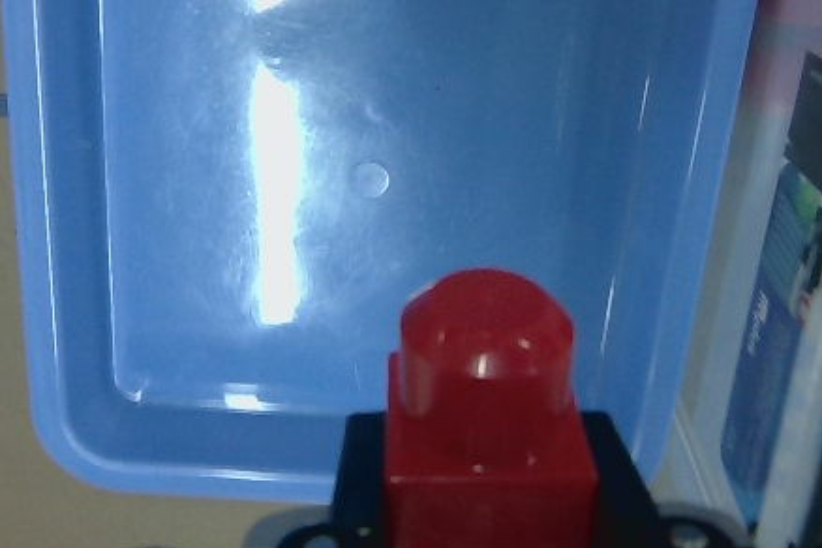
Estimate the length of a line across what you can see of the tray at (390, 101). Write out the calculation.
True span ≈ 25.9 cm
Opposite edges: (10, 101), (734, 101)
Apparent span = 734 - 10 = 724 px
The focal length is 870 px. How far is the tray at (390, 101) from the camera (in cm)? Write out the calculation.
Distance = focal length * true span / apparent span = 870 * 25.9 / 724 = 31.1 cm
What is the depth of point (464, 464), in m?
0.127
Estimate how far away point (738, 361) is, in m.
0.303
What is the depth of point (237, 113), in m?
0.345
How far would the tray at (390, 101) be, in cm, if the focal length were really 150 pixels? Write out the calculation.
Distance = focal length * true span / apparent span = 150 * 25.9 / 724 = 5.4 cm
